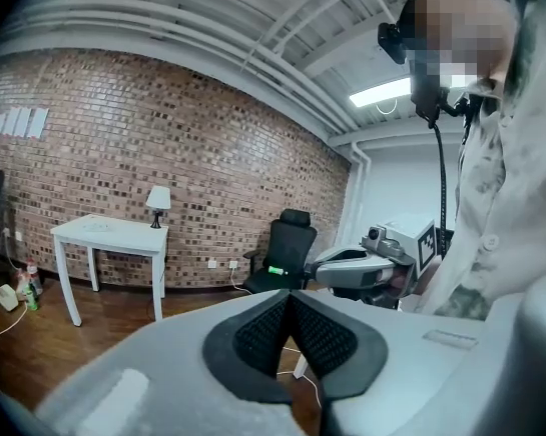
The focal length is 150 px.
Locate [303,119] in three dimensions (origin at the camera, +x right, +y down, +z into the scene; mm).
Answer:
(407, -1404, 1890)

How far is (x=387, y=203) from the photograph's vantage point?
6.327 ft

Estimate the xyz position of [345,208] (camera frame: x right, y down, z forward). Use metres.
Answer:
(1.381, -0.185, 2.703)

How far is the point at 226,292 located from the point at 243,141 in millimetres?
1767

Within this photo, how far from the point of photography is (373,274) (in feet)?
0.52

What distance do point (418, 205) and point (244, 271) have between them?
8.292 feet

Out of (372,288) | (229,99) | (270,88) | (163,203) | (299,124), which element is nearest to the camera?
(372,288)

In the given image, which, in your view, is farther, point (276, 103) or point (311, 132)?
point (311, 132)

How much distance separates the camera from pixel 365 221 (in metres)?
2.17

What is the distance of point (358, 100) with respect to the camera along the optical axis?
1.10 meters

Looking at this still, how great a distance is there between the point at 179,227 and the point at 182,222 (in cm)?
5.8

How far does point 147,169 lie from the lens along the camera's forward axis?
112.6cm

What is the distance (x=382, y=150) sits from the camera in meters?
2.04

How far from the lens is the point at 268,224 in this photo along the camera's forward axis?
191.7cm

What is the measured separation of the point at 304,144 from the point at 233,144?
101.7 centimetres

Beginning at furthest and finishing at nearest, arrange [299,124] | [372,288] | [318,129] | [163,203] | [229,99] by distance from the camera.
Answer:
[318,129]
[299,124]
[229,99]
[163,203]
[372,288]

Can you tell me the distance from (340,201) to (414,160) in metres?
1.44

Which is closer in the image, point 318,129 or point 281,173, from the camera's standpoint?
point 281,173

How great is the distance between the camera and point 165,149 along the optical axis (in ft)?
3.85

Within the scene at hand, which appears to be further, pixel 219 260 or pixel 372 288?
pixel 219 260

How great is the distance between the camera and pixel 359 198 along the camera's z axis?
2245 millimetres

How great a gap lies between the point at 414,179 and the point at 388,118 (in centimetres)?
108.1

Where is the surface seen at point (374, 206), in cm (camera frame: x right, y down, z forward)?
(159.4, -18.4, 208.8)
